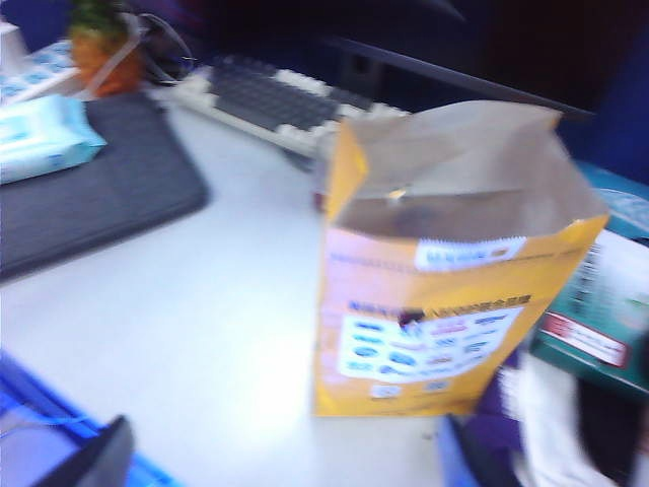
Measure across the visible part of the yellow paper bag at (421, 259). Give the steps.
True span ≈ 14.8 cm
Edge pixels: (322, 254), (575, 268)
Apparent span = √((575 − 322)² + (268 − 254)²) = 253 px
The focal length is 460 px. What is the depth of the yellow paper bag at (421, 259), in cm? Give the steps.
Depth = focal length × true span ÷ apparent span = 460 × 14.8 ÷ 253 = 26.9 cm
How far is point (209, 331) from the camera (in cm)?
49.6
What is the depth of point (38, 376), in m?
0.45
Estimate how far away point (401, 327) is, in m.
0.29
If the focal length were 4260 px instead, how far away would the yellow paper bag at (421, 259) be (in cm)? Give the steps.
Depth = focal length × true span ÷ apparent span = 4260 × 14.8 ÷ 253 = 249.2 cm
